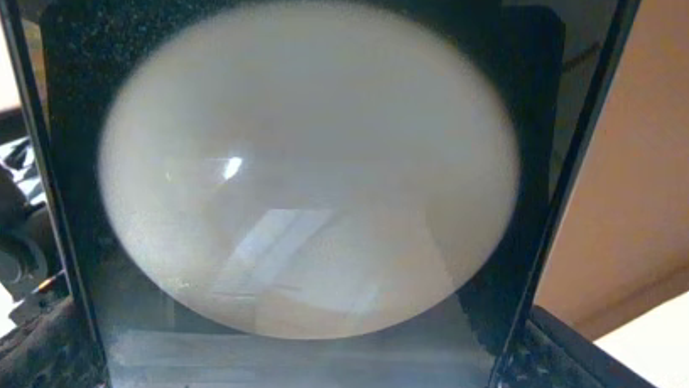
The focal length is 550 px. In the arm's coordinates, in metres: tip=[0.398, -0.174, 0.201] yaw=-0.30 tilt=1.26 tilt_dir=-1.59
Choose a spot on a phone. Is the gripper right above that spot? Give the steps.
Phone: pixel (318, 10)
Where the gripper would land: (304, 331)
Offset right in the image: about 0.033 m
Offset up in the image: about 0.031 m
Image right, in the arm's axes = (cos(yaw), sin(yaw)) = (cos(-0.30), sin(-0.30)) = (0.955, -0.296)
Image up, in the arm's axes = (-sin(yaw), cos(yaw)) = (0.296, 0.955)
Move = offset right * image right + offset up * image up = 0.033 * (0.955, -0.296) + 0.031 * (0.296, 0.955) = (0.041, 0.020) m
New position = tip + move = (0.398, -0.174) + (0.041, 0.020) = (0.439, -0.154) m
Length of the move = sqrt(0.041^2 + 0.020^2) = 0.046 m
Lined up (within 0.02 m)? 0.046 >= 0.02, so no
